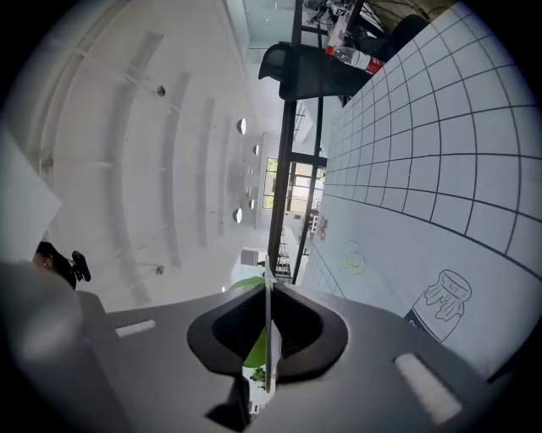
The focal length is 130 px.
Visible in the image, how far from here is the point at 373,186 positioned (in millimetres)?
297

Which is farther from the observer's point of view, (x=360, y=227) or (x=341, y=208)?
(x=341, y=208)

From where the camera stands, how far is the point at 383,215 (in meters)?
0.252

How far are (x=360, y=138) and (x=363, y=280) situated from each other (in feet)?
1.482

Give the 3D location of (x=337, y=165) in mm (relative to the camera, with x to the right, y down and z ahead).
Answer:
(299, -245, 525)

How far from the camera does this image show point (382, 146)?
0.820ft

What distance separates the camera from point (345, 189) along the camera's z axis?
442 millimetres

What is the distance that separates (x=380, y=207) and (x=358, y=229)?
0.103m

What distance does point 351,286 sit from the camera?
0.322 meters

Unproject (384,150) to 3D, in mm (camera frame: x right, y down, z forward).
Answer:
(291, -179, 246)

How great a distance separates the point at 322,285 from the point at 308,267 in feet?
0.740

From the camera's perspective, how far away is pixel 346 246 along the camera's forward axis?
397 mm

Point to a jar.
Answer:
(444, 296)

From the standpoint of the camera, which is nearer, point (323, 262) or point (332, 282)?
point (332, 282)

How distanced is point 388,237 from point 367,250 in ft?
0.251

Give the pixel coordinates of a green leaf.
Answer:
[256,353]

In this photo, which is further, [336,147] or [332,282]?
[336,147]

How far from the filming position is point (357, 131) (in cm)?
35.8

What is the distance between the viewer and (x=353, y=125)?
378 millimetres
